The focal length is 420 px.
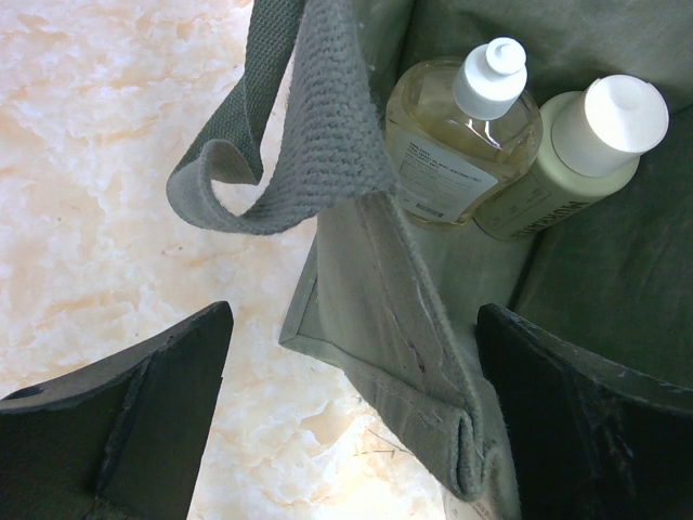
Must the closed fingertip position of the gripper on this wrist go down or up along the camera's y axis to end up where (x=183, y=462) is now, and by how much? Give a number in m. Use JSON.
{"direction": "down", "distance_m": 0.034}

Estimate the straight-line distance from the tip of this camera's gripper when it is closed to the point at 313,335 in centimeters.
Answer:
19.9

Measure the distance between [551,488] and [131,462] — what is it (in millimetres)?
90

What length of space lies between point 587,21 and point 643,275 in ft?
0.454

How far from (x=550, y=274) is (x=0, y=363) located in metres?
0.432

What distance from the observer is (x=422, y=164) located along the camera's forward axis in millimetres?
259

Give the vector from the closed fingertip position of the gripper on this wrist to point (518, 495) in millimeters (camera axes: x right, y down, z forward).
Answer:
(44, 44, -36)

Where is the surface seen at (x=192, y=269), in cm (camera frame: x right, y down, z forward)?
(-13.1, 0.7, 34.7)

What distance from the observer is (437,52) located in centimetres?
26.7

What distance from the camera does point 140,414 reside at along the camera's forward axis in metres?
0.089

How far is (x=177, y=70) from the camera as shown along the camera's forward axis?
1.241 feet

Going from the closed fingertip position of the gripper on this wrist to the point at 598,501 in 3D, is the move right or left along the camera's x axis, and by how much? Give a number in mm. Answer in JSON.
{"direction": "right", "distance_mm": 44}

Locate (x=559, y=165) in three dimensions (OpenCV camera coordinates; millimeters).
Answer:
(121, -56, 245)

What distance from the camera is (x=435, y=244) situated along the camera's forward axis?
0.359 m

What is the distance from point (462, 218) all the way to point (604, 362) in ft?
0.799

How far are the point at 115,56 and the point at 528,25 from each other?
351mm

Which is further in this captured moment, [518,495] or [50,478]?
[518,495]

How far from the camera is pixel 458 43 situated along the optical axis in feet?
0.824

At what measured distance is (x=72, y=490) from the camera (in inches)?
2.76

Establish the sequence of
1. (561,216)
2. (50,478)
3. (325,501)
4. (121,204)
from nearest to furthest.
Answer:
(50,478) < (561,216) < (325,501) < (121,204)

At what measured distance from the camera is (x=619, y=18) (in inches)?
7.91

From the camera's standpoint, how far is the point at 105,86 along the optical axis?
0.373 metres

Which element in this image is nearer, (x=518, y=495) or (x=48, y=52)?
(x=518, y=495)

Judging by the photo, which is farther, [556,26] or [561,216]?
[561,216]

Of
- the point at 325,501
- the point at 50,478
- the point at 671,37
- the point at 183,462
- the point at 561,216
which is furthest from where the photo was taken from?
the point at 325,501

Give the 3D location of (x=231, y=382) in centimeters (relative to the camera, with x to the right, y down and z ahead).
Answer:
(-9.5, 9.6, 33.3)

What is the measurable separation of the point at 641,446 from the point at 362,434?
290 millimetres
